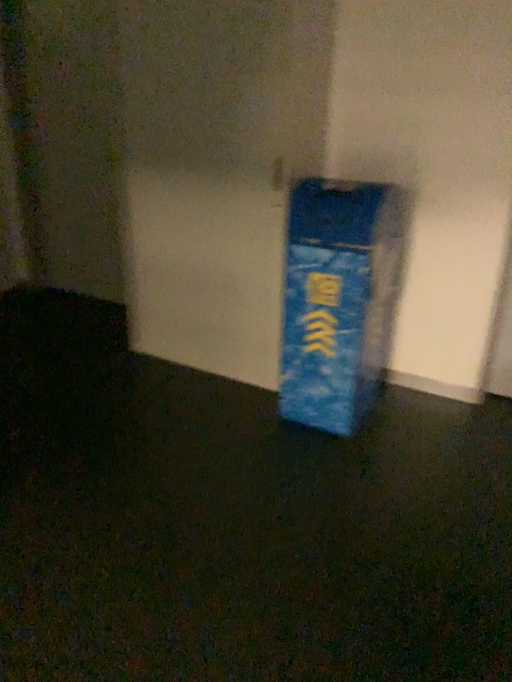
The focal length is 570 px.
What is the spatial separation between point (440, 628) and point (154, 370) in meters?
1.94

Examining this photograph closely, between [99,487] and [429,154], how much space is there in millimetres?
2010

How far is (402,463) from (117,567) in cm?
121

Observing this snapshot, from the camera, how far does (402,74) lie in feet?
8.35

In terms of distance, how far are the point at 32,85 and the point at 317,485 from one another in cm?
323

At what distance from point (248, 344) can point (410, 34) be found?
159 cm

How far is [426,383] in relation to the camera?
9.80 ft

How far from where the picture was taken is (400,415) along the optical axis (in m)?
2.76

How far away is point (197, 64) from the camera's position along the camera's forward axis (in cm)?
256

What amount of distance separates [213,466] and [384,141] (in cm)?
167

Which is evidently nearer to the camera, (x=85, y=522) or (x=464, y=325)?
(x=85, y=522)

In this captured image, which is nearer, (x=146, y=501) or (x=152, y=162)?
(x=146, y=501)

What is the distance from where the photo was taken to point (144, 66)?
2713mm

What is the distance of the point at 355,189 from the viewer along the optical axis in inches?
89.4

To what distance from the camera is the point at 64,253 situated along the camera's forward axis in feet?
13.8

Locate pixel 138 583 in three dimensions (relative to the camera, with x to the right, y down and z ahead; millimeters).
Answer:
(-358, 771, 1771)

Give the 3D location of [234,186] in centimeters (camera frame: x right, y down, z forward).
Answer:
(-9, -69, 269)

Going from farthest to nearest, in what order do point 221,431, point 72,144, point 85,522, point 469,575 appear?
1. point 72,144
2. point 221,431
3. point 85,522
4. point 469,575

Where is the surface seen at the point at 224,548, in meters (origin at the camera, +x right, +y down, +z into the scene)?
(-0.10, 0.72, 1.92)

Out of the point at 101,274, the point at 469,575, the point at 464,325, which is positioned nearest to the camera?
the point at 469,575

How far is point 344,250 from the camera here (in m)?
2.29

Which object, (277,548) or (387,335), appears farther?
(387,335)

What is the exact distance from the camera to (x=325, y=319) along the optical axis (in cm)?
242
